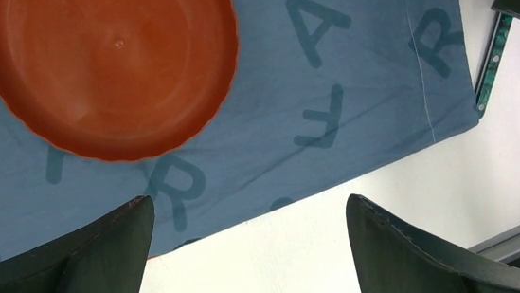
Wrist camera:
Query: What's the approach distance from the fingertips to the orange plate near column 105, row 27 in centimeters? Just the number.
Result: 16.1
Query: In which direction and by how much should the end effector translate sideways to align with the cloth near column 351, row 80 in centimeters? Just the number. Use signs: + is right.
Result: 8.9
Query: What is the remaining forward travel for the fingers to reach the cloth near column 351, row 80 in centimeters? Just the number.
Result: 17.7
